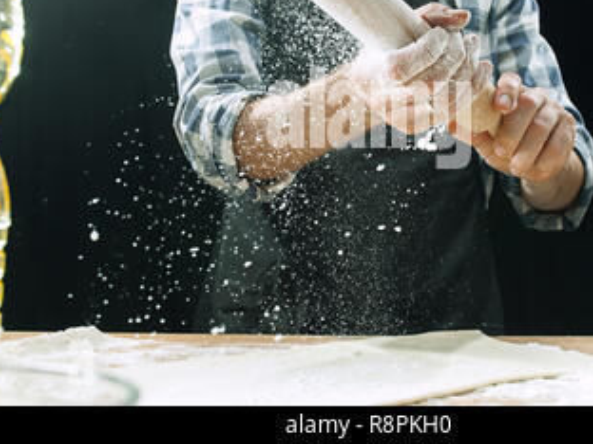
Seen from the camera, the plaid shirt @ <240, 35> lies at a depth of 1.3 m.
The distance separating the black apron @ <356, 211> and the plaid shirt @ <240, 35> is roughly 0.3 m.
